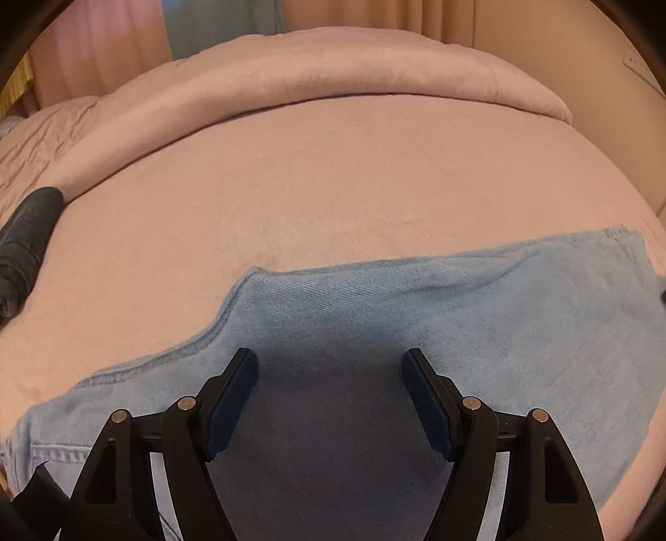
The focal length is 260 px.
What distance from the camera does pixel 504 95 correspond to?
0.33m

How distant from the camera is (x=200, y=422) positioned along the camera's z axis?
0.210 feet

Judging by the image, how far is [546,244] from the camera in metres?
0.15

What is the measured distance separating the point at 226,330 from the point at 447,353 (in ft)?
0.37

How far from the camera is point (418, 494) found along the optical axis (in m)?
0.08

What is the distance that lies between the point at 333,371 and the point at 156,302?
0.13m

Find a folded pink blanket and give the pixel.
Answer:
(333,71)

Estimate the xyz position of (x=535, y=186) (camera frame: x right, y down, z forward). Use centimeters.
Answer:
(21.8, -10.4, 19.7)

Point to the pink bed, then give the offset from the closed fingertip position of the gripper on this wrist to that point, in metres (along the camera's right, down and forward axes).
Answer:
(312, 179), offset (-0.016, -0.121, 0.072)

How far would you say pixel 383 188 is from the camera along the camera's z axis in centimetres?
19.1

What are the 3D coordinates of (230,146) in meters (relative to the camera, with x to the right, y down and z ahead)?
(-0.119, -0.160, 0.254)

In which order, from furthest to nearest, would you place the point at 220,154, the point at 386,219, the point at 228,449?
the point at 220,154
the point at 386,219
the point at 228,449

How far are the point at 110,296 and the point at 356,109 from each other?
0.35 m

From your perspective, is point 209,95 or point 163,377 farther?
point 209,95

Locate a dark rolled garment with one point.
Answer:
[25, 246]

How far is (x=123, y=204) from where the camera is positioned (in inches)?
8.64

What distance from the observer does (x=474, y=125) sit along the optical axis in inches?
10.77

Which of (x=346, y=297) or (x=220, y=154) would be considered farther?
(x=220, y=154)

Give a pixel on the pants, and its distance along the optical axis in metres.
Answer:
(375, 316), 0.120 metres

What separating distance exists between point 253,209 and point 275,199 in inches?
0.76

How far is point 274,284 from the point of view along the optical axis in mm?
123
